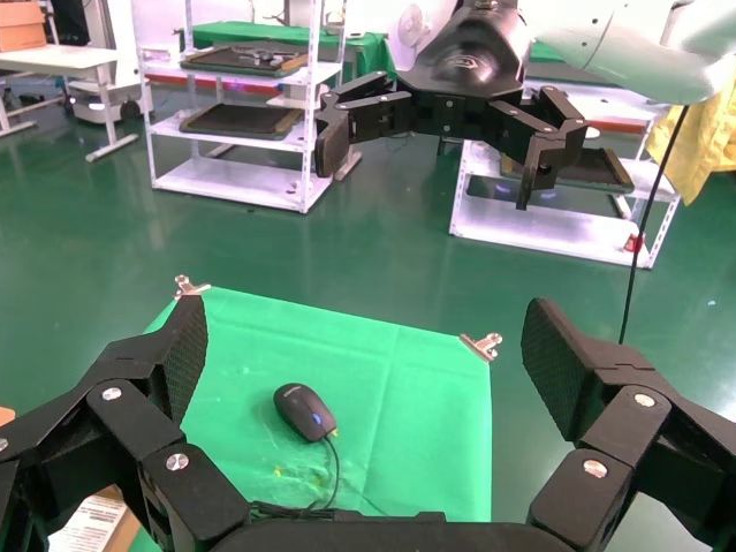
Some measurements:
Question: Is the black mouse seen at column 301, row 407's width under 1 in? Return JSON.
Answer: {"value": false}

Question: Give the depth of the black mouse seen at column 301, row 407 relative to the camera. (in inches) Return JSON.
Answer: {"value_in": 27.4}

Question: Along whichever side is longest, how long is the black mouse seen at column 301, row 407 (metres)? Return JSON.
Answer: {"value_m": 0.098}

